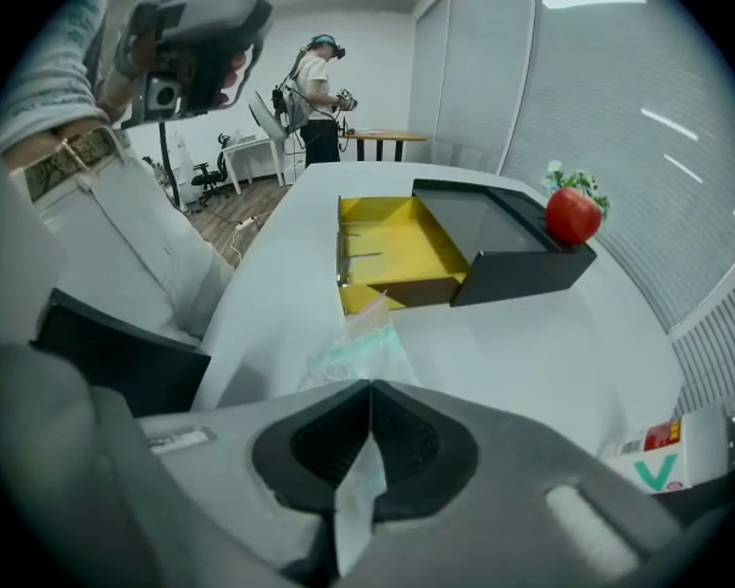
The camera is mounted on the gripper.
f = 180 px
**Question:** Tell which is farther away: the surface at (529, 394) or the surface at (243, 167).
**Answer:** the surface at (243, 167)

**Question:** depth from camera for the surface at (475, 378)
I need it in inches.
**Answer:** roughly 6.0 inches

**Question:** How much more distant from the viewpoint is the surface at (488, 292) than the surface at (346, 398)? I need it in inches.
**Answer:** roughly 4.1 inches

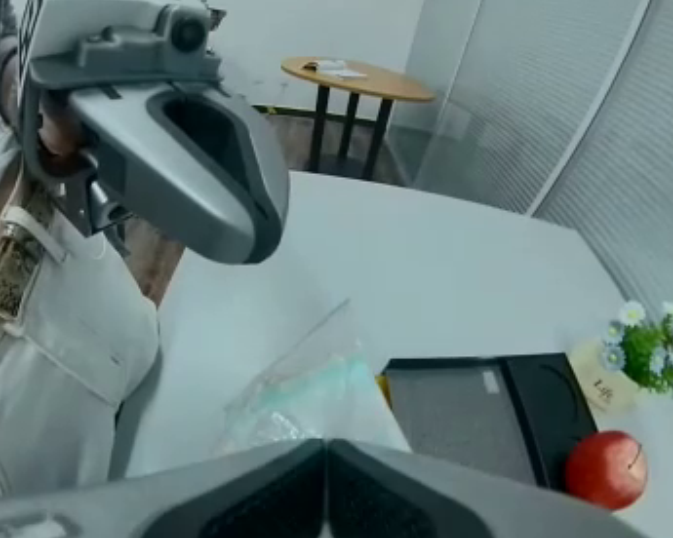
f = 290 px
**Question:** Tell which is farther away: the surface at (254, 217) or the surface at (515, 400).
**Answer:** the surface at (515, 400)

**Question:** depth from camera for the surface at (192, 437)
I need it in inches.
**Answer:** roughly 10.1 inches

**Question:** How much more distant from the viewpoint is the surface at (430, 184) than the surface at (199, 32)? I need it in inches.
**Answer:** roughly 72.2 inches

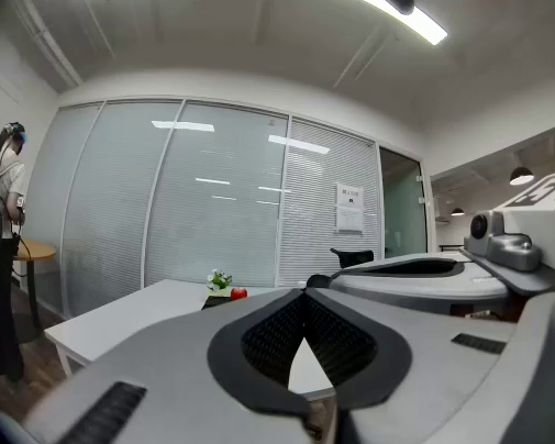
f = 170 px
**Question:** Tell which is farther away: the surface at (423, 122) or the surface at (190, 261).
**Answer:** the surface at (423, 122)

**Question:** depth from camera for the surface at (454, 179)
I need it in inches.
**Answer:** roughly 81.5 inches

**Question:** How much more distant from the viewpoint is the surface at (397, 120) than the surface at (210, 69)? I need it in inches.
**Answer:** roughly 13.8 inches

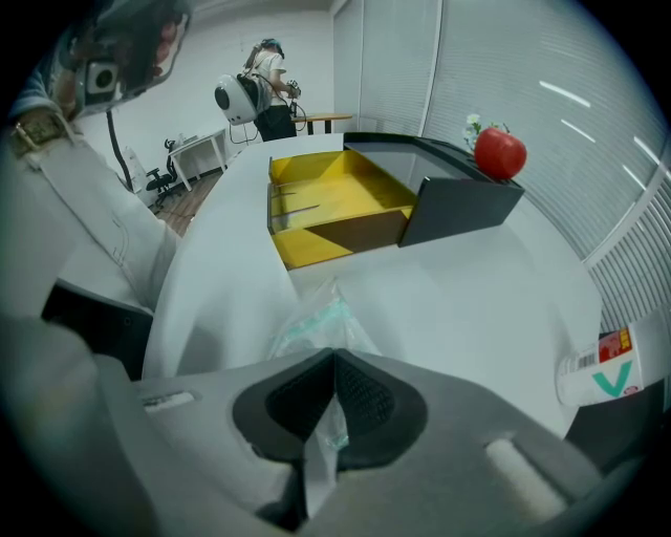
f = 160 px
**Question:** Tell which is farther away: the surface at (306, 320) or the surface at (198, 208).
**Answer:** the surface at (198, 208)

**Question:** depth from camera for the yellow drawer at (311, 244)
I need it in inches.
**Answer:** roughly 5.3 inches

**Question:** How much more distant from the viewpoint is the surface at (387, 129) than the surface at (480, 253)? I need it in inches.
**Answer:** roughly 37.2 inches

